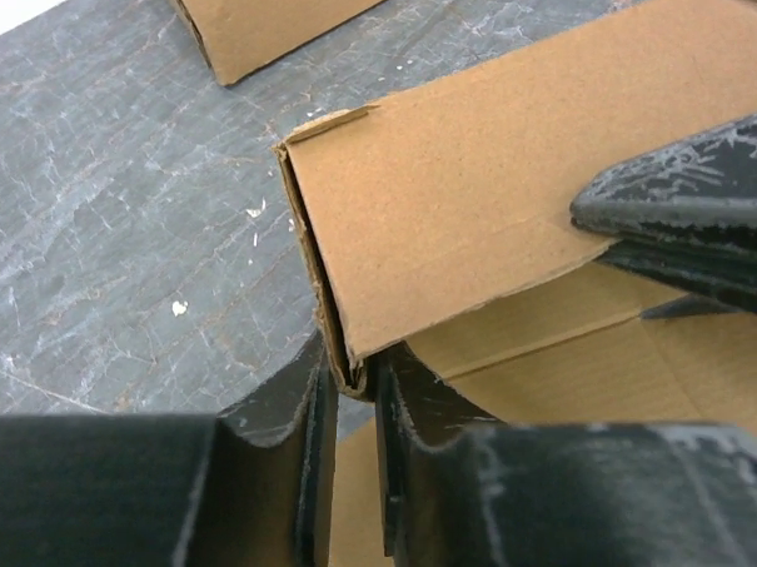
How far away along the pointing direction is the box at x=249, y=15 from the gripper fingertips?
a. 223 mm
b. 150 mm
Answer:
a. 223 mm
my fingertips and the cardboard at x=433, y=192, less than 100 mm apart?
a. No
b. Yes
Answer:
b. Yes
Does the box at x=249, y=15 lie left or right of the jaws?
a. right
b. left
Answer:
b. left
